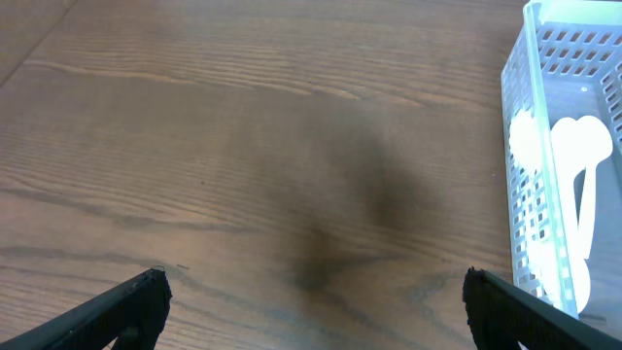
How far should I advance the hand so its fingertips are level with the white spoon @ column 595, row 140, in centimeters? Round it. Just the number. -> 24
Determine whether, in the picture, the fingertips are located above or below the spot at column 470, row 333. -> above
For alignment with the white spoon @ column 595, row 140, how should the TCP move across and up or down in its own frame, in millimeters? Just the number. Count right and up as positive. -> (297, -40)
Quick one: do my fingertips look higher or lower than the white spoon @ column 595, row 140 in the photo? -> lower
